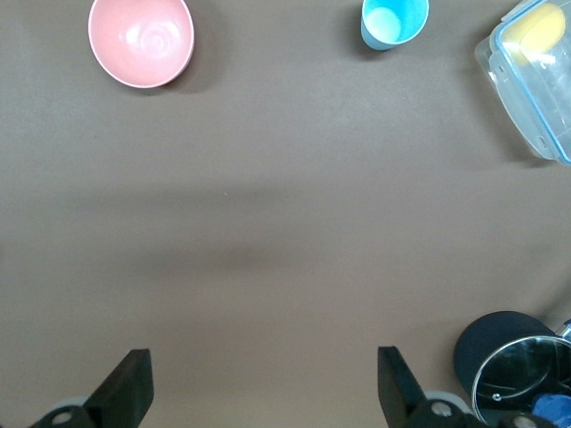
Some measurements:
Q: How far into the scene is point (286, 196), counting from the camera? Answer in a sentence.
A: The camera is separated from point (286, 196) by 568 millimeters.
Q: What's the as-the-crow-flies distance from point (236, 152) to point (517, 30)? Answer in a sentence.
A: The direct distance between point (236, 152) and point (517, 30) works out to 388 millimeters.
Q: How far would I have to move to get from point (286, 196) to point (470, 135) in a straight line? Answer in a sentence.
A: The segment joining point (286, 196) and point (470, 135) has a length of 276 millimeters.
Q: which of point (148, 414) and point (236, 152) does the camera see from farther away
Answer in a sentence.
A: Seen from the camera, of point (148, 414) and point (236, 152) the further one is point (148, 414).
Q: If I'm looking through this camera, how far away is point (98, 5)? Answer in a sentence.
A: The depth of point (98, 5) is 480 millimeters.
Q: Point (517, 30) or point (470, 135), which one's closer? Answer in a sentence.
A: Of the two, point (470, 135) and point (517, 30), the one nearest the camera is point (517, 30).
